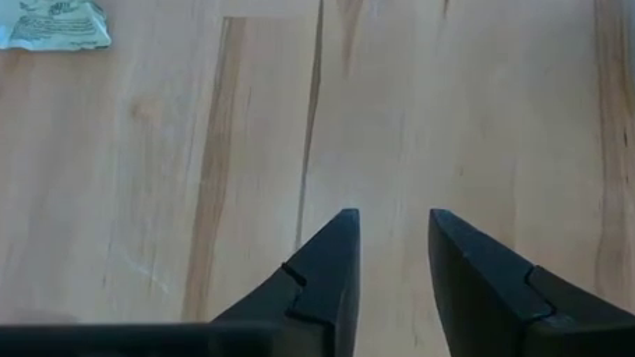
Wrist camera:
Input: Is the spot at pixel x=222, y=299 or is the spot at pixel x=30, y=71 the farther one from the camera?
Output: The spot at pixel x=30, y=71.
Input: depth of the spot at pixel x=50, y=280
In cm, please.
Output: 20.3 centimetres.
Input: Need depth of the spot at pixel x=49, y=244 from the camera. In cm, please.
Output: 20.5 centimetres.
Input: How far does the spot at pixel x=99, y=179 lie from the point of view of this shot? In cm, please.
Output: 20.6 centimetres.
